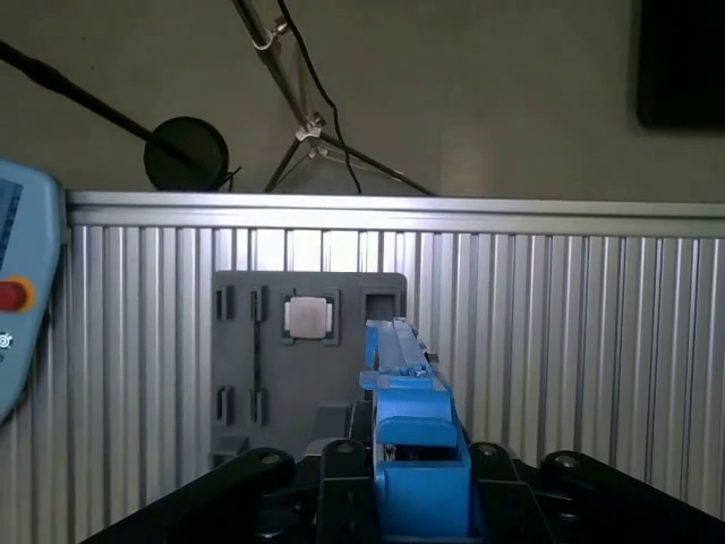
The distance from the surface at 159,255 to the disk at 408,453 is 44 centimetres.
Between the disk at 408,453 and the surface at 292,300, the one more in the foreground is the disk at 408,453.
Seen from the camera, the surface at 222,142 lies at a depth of 124 centimetres.
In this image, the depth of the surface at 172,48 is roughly 127 centimetres.
